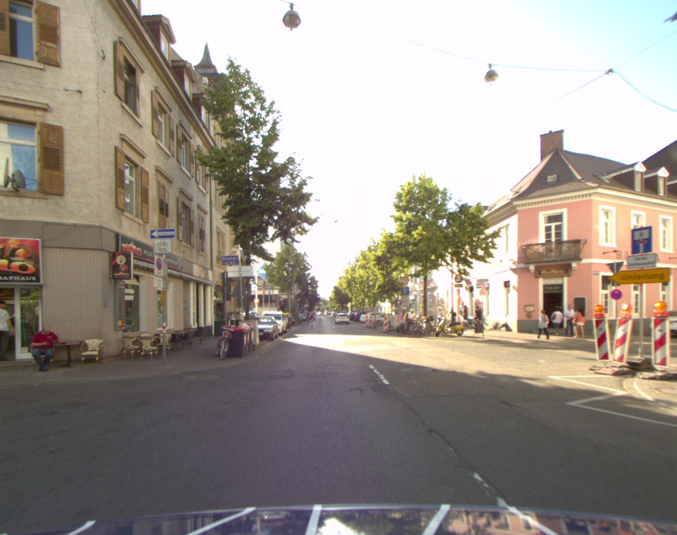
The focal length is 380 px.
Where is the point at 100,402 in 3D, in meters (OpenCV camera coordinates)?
(-4.83, 2.72, 7.08)

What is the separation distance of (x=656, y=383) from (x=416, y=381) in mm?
4780

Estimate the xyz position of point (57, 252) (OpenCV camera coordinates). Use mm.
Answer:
(-8396, -431, 10938)

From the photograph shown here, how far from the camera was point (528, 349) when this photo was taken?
16.2 metres

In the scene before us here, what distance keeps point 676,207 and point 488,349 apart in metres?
19.3

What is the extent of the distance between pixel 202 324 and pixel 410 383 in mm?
16337

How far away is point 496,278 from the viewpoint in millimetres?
27713

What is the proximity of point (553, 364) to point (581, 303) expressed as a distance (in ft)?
44.8

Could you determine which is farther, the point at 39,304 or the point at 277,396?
the point at 39,304

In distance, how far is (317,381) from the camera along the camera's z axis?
8886 mm

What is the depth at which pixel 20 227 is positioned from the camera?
1057 centimetres

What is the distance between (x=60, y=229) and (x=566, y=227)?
25134 millimetres

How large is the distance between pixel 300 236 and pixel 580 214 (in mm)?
16351

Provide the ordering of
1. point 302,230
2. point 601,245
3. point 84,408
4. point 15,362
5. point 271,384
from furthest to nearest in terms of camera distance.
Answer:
point 601,245 > point 302,230 > point 15,362 > point 271,384 > point 84,408

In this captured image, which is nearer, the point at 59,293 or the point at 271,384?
the point at 271,384

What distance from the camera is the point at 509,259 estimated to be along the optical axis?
85.3ft

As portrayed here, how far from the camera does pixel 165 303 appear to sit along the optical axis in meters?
17.1

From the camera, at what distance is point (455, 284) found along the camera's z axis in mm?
35707

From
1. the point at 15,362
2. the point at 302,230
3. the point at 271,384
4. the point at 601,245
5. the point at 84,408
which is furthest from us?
the point at 601,245

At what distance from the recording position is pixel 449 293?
38395mm

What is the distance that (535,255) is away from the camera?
23.7m

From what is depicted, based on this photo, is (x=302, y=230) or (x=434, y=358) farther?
(x=302, y=230)

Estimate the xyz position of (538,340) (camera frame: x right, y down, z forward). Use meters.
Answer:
(10.68, 4.05, 20.69)
